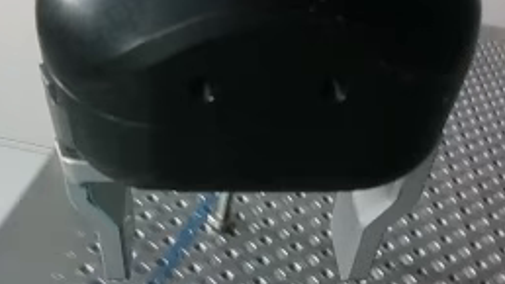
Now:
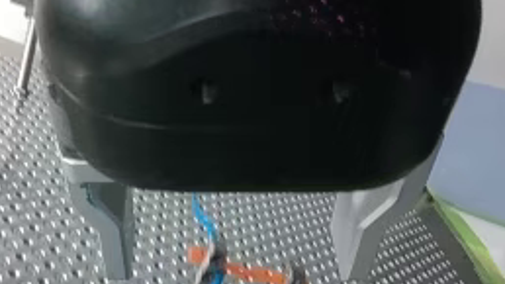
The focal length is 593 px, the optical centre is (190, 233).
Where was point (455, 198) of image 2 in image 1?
out of view
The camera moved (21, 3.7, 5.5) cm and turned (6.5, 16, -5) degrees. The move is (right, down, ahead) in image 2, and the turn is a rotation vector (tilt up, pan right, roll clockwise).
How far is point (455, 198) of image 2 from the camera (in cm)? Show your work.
In image 1: out of view, so can't triangulate
Depth by eye ≈ 91.2 cm
